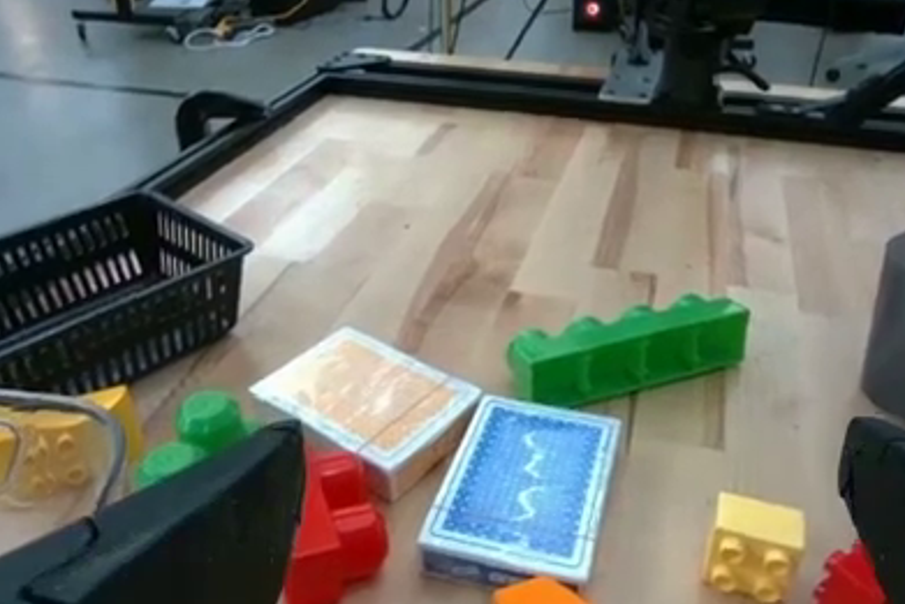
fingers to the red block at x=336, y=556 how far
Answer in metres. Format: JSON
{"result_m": 0.184}
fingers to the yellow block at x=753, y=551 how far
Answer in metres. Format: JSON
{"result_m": 0.192}
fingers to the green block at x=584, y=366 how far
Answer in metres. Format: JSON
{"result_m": 0.254}
